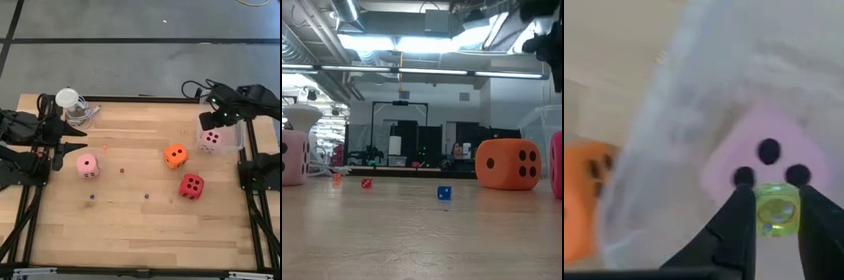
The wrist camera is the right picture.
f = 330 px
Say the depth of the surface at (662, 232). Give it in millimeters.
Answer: 314
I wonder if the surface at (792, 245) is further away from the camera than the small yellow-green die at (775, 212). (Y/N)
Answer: Y
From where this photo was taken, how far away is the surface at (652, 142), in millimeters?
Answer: 311
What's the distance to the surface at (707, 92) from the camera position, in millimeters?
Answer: 302
